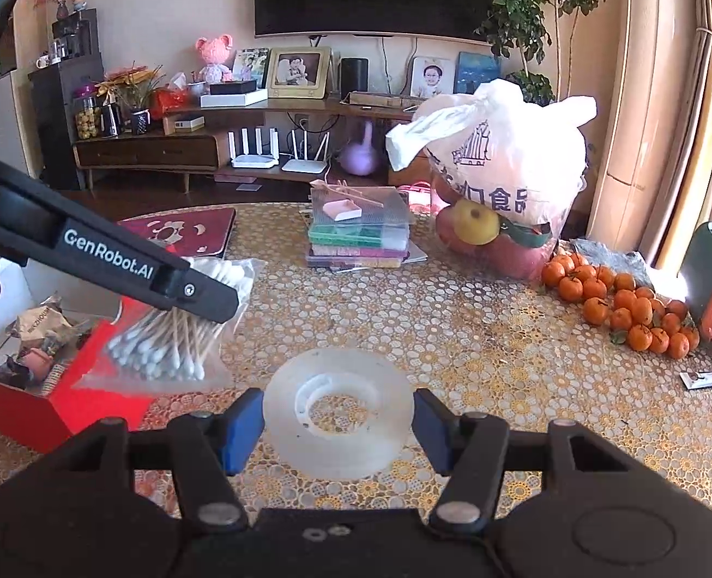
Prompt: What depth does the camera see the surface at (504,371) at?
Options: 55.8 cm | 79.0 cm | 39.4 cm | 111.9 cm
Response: 39.4 cm

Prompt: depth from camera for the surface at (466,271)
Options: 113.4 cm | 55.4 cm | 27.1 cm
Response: 55.4 cm

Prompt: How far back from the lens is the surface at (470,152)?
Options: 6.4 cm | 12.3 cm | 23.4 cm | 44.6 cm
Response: 44.6 cm

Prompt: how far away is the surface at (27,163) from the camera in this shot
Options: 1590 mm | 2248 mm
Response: 2248 mm

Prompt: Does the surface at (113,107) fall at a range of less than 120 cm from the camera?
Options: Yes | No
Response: No

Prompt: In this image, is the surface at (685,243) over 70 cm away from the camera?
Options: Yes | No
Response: Yes

